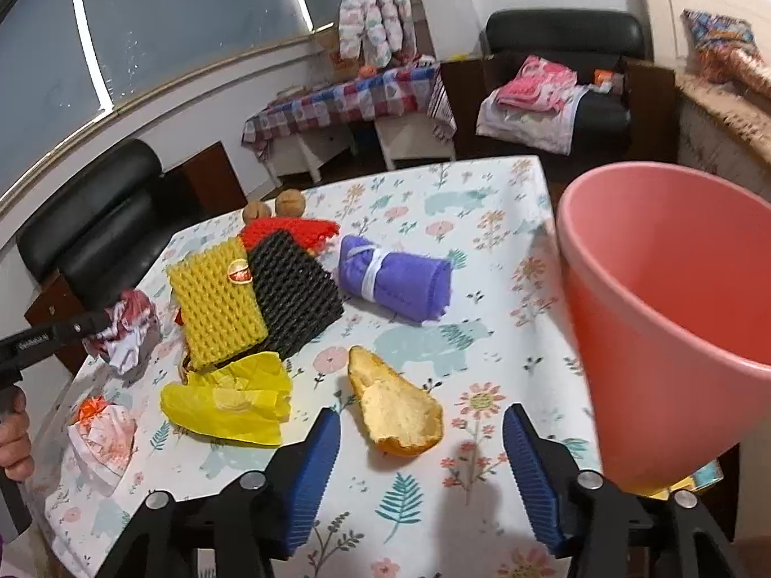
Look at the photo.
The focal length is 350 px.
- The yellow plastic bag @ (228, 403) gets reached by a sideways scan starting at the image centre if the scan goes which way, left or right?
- Left
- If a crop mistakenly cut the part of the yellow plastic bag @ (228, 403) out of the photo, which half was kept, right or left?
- Right
